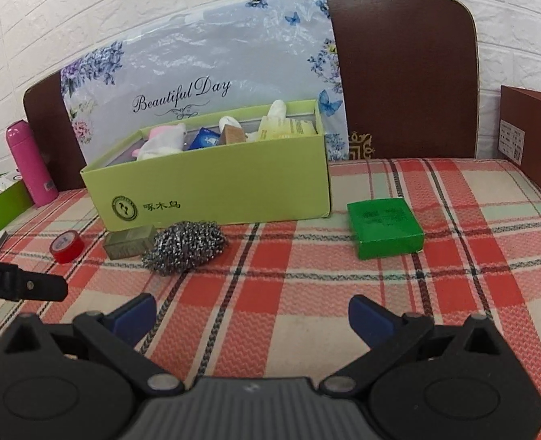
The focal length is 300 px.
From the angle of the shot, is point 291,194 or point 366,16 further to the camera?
point 366,16

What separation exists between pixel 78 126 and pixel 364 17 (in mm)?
515

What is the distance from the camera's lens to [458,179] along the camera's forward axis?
31.4 cm

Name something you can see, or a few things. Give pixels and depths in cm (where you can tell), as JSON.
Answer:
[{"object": "brown box", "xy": [537, 142]}, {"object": "green box", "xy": [384, 227], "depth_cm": 24.8}, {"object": "tape roll", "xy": [67, 247], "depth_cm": 30.6}, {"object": "olive block", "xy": [129, 242], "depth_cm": 28.7}, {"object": "scrubber", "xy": [185, 246], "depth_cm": 24.9}]

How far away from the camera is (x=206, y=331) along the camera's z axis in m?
0.20

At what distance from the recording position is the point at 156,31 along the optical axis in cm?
36.3

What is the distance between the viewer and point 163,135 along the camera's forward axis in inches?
13.75

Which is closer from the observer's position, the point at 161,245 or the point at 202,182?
the point at 161,245

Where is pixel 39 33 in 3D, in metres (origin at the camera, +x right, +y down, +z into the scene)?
(-0.466, -0.389, 0.386)

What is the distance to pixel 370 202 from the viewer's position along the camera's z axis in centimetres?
28.0

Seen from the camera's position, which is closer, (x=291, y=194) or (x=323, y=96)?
(x=291, y=194)

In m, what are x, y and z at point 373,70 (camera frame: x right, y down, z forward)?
(0.141, -0.200, 0.351)

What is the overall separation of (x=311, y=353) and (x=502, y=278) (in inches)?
6.75

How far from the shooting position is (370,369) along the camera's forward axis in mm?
62

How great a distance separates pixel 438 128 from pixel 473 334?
388 mm

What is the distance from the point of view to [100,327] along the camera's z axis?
0.07 m

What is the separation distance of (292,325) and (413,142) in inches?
12.90

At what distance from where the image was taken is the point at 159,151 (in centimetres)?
30.0
